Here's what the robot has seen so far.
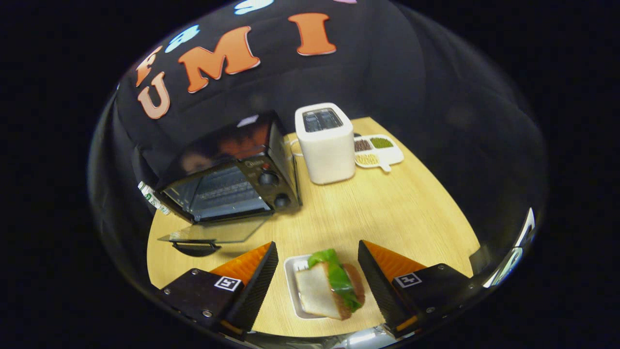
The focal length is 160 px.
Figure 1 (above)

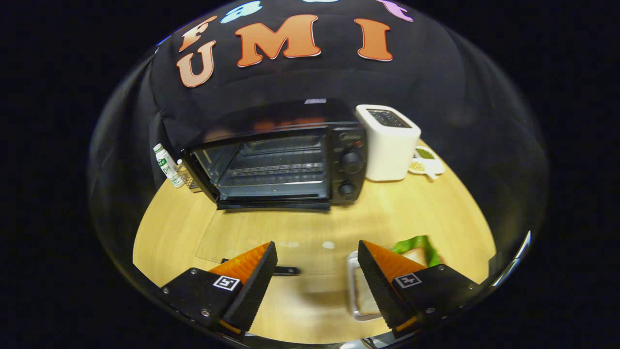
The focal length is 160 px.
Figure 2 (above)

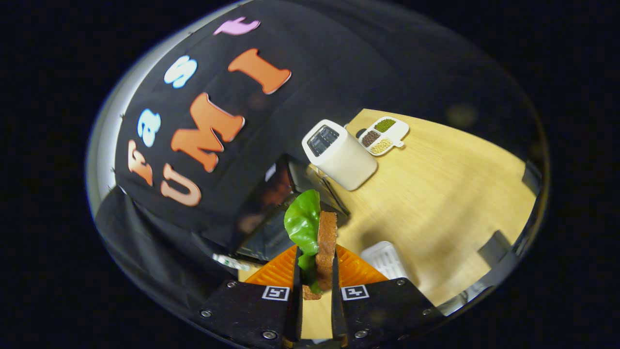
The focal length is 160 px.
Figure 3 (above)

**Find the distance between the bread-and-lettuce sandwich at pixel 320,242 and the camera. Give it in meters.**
~0.117 m.

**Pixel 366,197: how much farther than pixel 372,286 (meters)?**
~0.343 m.

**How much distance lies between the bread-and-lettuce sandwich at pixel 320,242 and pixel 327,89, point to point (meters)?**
~0.712 m.

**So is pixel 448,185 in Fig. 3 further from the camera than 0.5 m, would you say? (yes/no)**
No.

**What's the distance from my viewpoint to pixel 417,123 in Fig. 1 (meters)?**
~0.680 m.

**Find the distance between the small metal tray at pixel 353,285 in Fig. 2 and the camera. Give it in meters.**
~0.193 m.

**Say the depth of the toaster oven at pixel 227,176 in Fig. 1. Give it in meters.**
~0.423 m.

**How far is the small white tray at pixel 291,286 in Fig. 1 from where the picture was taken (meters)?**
~0.207 m.

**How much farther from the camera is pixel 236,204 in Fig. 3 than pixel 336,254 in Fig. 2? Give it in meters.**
0.602 m.

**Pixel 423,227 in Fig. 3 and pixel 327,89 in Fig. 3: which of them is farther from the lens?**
Pixel 327,89 in Fig. 3.

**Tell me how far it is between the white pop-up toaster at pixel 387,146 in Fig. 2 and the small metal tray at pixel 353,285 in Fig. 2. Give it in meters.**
~0.306 m.

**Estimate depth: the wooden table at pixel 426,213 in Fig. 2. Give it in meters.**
~0.293 m.

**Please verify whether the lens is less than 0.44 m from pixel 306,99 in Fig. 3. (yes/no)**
No.

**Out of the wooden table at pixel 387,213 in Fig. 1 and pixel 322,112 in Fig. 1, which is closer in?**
The wooden table at pixel 387,213 in Fig. 1.

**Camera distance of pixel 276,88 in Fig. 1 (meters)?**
~0.522 m.

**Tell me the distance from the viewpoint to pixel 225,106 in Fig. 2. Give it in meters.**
~0.592 m.

